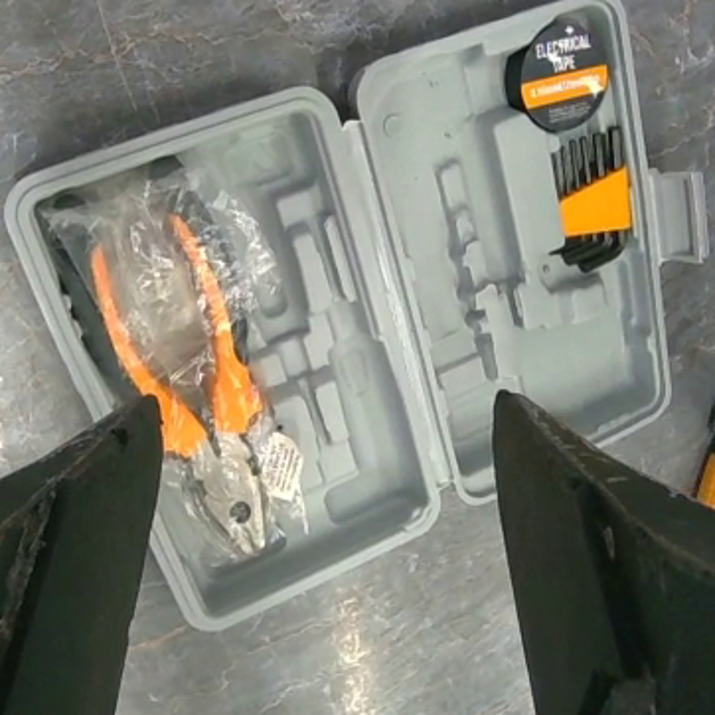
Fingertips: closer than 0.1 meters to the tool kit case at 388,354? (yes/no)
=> no
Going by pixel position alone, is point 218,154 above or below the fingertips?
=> above
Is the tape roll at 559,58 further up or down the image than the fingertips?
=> up
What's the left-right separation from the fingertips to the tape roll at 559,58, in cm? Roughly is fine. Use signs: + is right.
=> +9
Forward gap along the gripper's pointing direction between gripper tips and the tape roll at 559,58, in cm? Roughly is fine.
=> 20
